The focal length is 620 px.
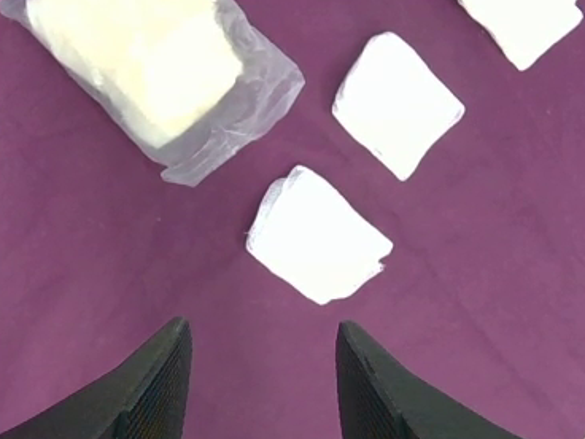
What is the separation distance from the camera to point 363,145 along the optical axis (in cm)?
36.2

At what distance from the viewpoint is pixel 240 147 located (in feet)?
1.05

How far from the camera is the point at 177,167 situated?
31.7cm

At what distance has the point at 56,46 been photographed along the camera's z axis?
0.936 ft

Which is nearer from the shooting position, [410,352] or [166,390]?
[166,390]

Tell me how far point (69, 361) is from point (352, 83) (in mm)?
214

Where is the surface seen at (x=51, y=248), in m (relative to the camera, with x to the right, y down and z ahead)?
(-0.124, 0.015, 0.312)

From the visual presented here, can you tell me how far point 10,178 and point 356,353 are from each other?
240mm

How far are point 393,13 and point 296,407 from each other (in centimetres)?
23.8

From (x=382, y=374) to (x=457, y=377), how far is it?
0.33 m

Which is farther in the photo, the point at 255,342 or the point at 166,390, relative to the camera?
the point at 255,342

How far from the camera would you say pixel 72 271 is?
0.32 m

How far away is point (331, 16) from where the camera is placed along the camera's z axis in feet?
1.13

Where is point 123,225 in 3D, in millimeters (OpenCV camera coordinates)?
(-89, 3, 323)

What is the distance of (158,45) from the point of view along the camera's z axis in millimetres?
295

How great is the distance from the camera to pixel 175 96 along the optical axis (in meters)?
0.31

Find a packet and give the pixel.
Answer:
(145, 34)
